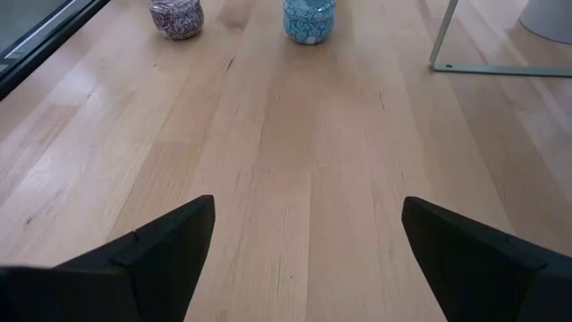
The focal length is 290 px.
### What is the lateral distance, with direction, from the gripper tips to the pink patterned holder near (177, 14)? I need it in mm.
Something like 137 mm to the left.

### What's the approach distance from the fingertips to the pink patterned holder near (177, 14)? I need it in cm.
28.0 cm in the pointing direction.

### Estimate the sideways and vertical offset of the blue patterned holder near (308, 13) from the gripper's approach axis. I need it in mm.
You'd move 16 mm to the right and 96 mm up.

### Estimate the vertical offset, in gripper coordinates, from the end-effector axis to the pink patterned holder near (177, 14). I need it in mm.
The TCP, moving up or down in the gripper frame to center on the pink patterned holder near (177, 14), needs to go 97 mm up.

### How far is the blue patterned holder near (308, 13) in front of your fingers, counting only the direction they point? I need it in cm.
27.0 cm forward.

